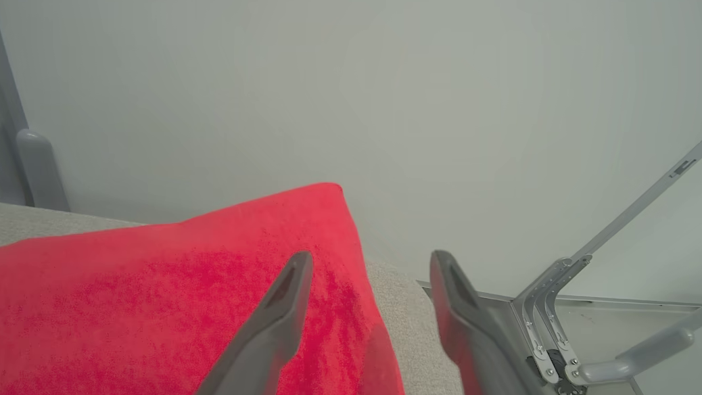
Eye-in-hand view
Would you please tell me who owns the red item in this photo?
Sorry, the photo can't show that.
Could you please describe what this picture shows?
A red cloth lies on a light, textured surface in front of a plain pale wall, with two dark gripper fingers in the foreground and a grey metal mechanism at the right.
How far from the spot at x=558, y=337 is the surface at x=352, y=170?
65.8 cm
What distance separates the surface at x=44, y=195 from the camera?
52.8 cm
Does the surface at x=61, y=143 appear closer to the camera than the surface at x=133, y=58 in this picture? (Y/N)
N
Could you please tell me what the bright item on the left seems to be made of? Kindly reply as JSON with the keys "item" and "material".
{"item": "bright item on the left", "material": "soft fabric"}
From the camera, how far is the spot at x=558, y=337?
75.0 cm
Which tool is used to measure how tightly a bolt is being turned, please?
A torque wrench.
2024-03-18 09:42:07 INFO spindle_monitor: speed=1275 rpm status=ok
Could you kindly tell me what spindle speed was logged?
1275 rpm
